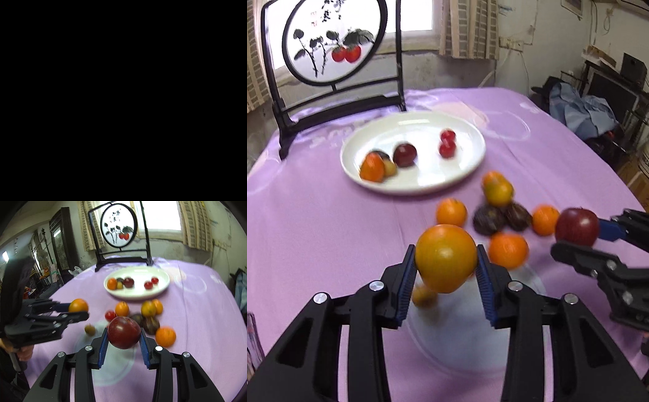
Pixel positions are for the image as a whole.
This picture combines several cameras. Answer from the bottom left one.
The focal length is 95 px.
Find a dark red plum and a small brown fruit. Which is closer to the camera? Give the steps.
Dark red plum: pixel (124, 332), depth: about 9.7 cm
Small brown fruit: pixel (89, 329), depth: about 22.1 cm
Comparison: 9.7 < 22.1
Closer to the camera: dark red plum
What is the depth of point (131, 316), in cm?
23.0
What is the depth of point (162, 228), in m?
0.73
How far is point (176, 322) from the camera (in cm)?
21.2
